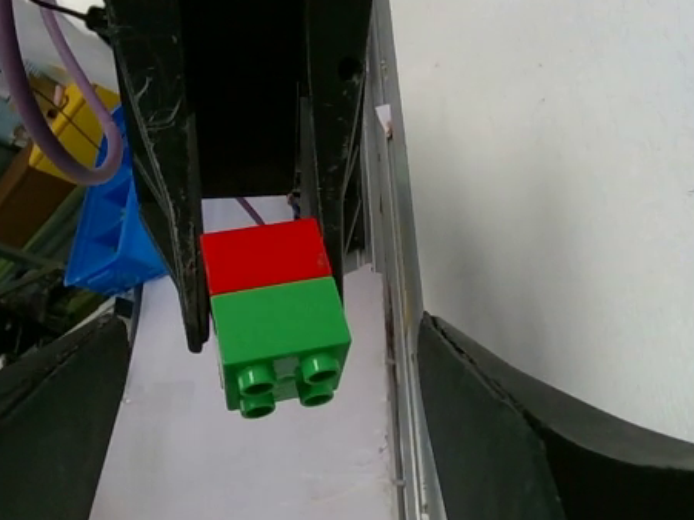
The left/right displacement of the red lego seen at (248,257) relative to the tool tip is 7 mm to the left.
